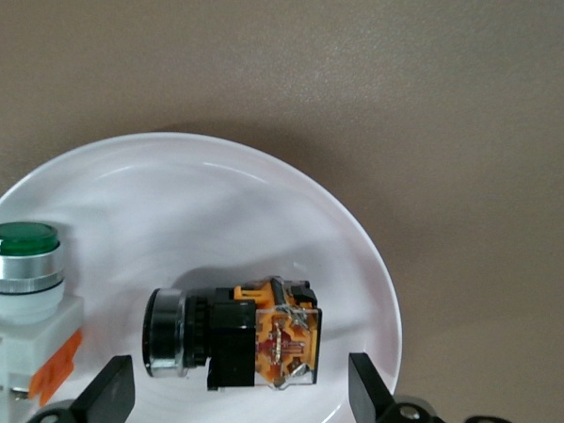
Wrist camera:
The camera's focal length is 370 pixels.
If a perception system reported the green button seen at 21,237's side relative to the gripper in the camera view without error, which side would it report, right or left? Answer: left
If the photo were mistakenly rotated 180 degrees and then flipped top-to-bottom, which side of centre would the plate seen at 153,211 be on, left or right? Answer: right
